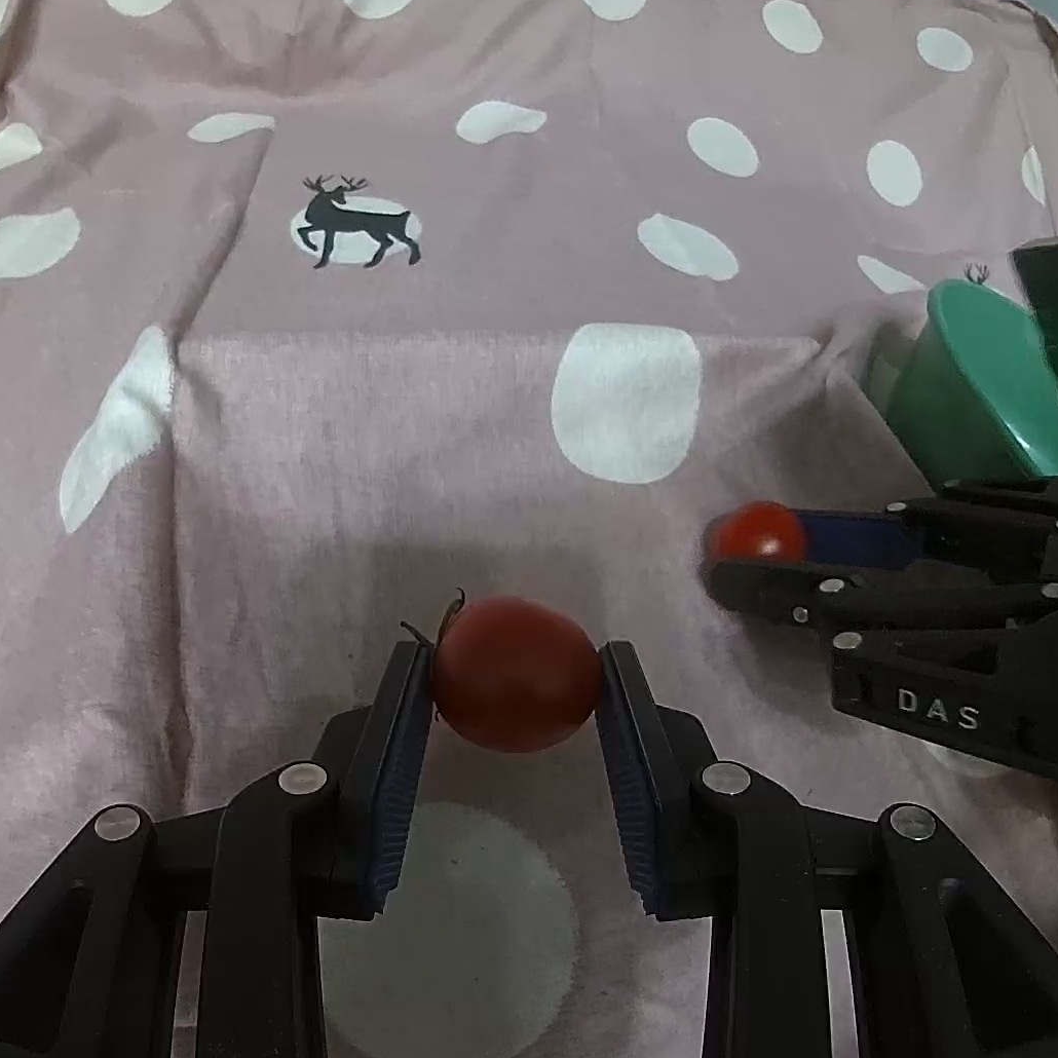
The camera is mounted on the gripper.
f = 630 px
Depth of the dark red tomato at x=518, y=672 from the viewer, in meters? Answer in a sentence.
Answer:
The dark red tomato at x=518, y=672 sits 0.105 m from the camera.
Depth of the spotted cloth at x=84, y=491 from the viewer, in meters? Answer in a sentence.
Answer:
The spotted cloth at x=84, y=491 sits 0.157 m from the camera.
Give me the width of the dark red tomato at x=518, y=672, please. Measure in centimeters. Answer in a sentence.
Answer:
Measured across, the dark red tomato at x=518, y=672 comes to 3.0 cm.
